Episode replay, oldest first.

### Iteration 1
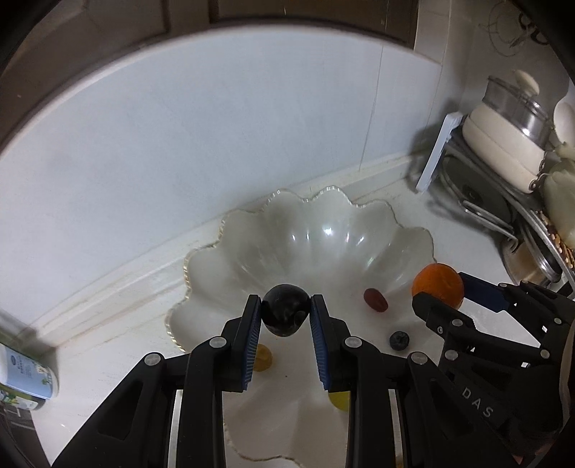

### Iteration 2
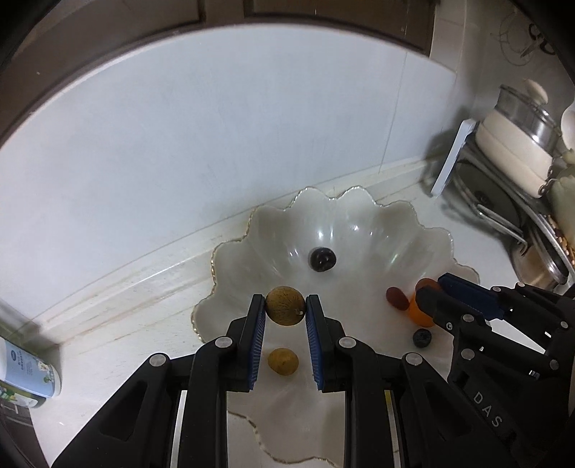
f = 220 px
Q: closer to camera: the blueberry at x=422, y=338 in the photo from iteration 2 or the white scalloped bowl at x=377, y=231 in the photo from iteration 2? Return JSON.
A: {"answer": "blueberry"}
